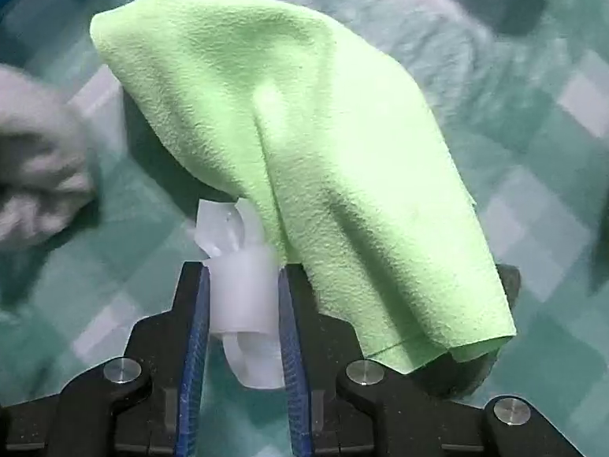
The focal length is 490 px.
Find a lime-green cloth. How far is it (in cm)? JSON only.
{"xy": [264, 98], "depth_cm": 11.6}
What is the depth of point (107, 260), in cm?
16.0
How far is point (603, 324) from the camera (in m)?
0.12
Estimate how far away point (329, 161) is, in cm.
9.9
